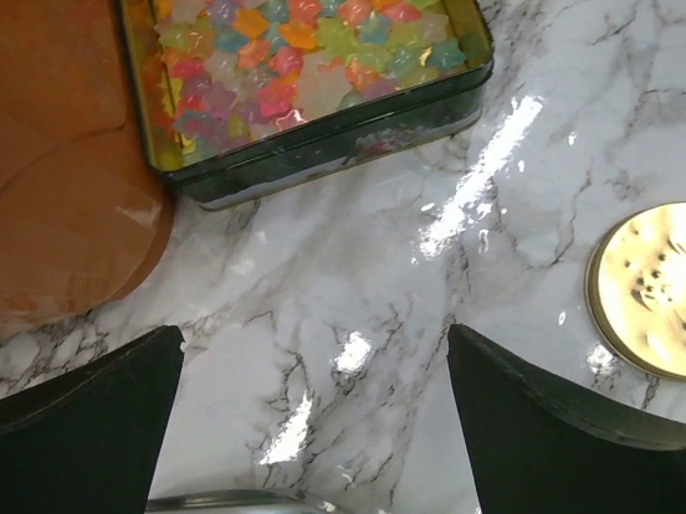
Going straight from the surface at x=50, y=498 to the surface at x=658, y=158 covers 28.4 cm.
Going straight from the surface at x=32, y=299 to the surface at x=114, y=128 covers 8.3 cm.
Going straight from the surface at x=349, y=487 to the surface at x=384, y=483 covers 1.7 cm.
The depth gap between the surface at x=32, y=299 and the farther surface at x=384, y=483 is 3.1 cm.
